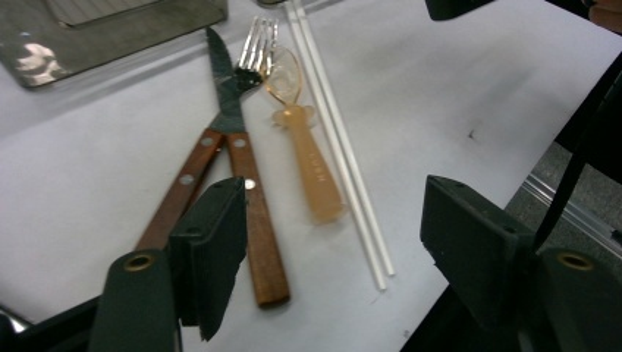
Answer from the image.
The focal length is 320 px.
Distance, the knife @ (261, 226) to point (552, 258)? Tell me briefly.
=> I get 11.9 centimeters.
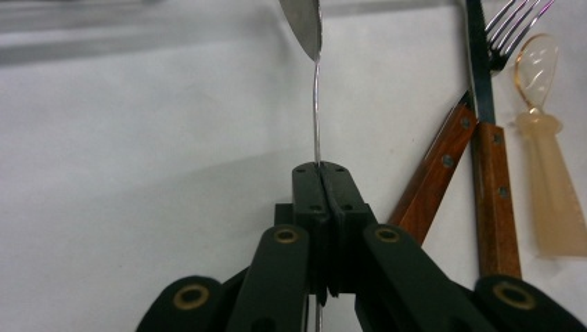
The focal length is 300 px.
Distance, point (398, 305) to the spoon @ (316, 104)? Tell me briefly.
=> I get 9.7 centimeters.
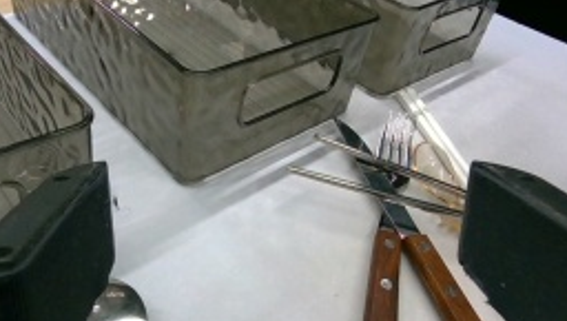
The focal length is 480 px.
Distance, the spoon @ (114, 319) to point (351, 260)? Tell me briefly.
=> I get 12.4 centimeters.
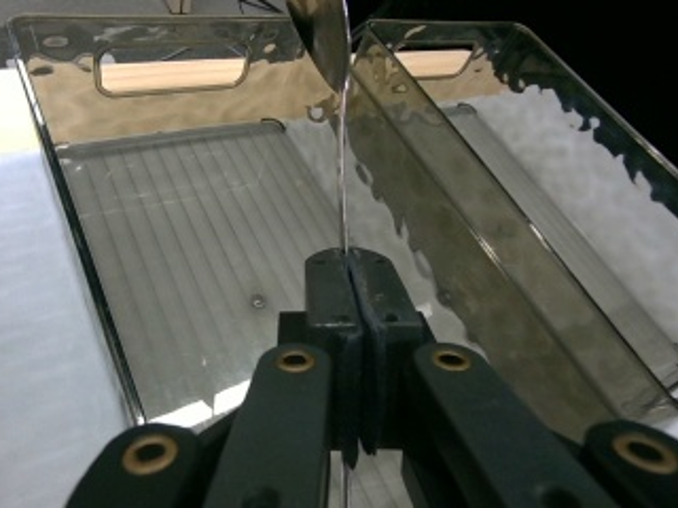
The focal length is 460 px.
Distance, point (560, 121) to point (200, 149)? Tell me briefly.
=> I get 26.5 centimeters.
